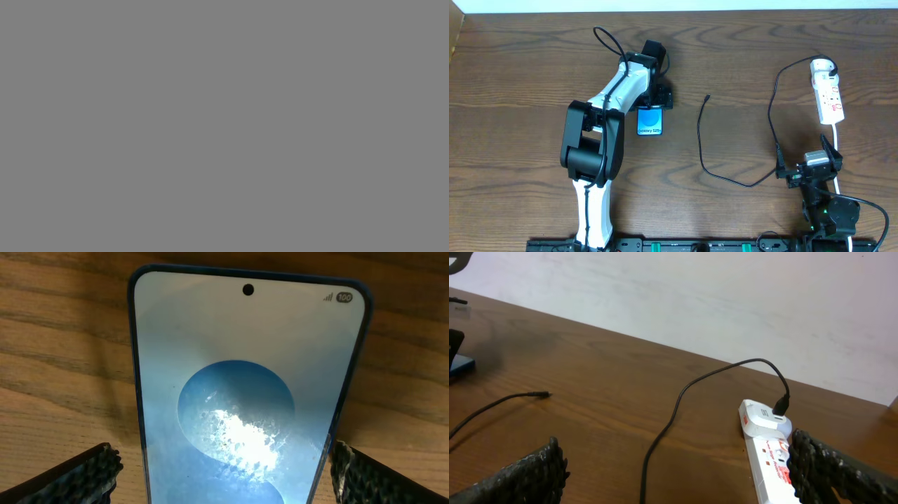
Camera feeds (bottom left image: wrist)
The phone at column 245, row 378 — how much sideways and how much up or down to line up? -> The offset is 0.8 cm right and 3.7 cm up.
